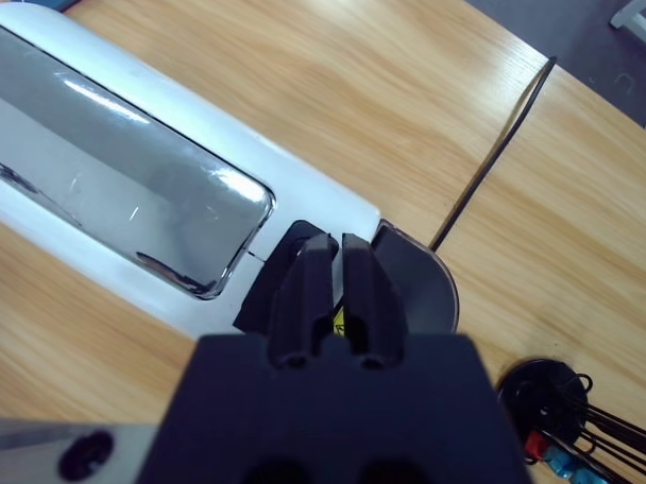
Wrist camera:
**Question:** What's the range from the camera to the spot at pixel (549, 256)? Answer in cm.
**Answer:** around 34.9 centimetres

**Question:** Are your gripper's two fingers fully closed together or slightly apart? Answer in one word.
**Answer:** Apart

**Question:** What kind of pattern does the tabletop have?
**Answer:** Light wood grain

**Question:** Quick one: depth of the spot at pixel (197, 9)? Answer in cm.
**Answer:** around 36.0 centimetres

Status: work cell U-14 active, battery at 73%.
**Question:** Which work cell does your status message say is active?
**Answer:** U-14

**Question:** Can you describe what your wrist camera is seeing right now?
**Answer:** Your dark two-fingered gripper is reaching over a long white object with a shiny silver panel, lying on a table. Next to the white object's end is a dark, rounded piece with a thin dark rod or cable beyond it. At the lower right there is a round black item with dark wires and some red and blue parts.

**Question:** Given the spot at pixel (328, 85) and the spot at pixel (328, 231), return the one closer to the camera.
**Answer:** the spot at pixel (328, 231)

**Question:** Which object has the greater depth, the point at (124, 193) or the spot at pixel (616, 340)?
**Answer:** the spot at pixel (616, 340)

